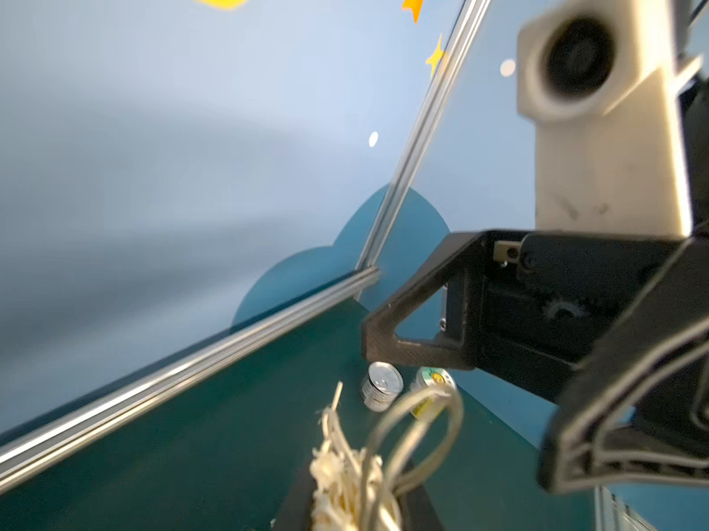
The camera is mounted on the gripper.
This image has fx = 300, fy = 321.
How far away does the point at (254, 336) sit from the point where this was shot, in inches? 21.5
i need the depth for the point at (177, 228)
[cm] 33.9
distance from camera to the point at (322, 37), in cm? 35.4
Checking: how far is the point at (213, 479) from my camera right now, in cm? 39.3
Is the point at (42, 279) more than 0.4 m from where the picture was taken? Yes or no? no
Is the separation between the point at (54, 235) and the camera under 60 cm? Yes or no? yes
